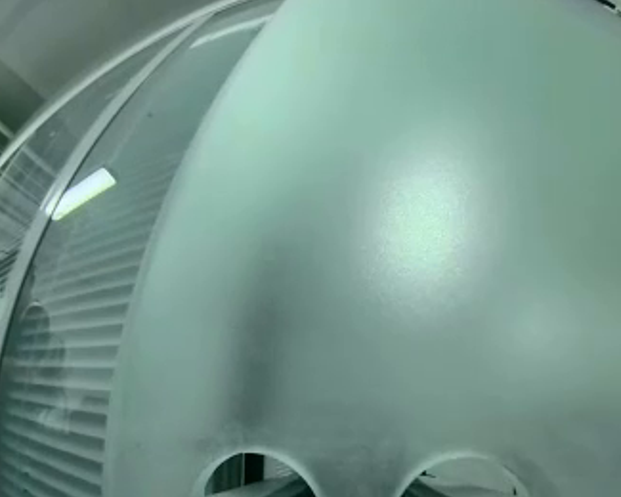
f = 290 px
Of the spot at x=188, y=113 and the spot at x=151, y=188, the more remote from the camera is the spot at x=188, y=113.
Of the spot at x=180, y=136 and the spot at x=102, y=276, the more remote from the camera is the spot at x=180, y=136.
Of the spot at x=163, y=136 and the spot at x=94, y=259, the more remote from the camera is the spot at x=163, y=136.
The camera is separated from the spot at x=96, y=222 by 0.367m.
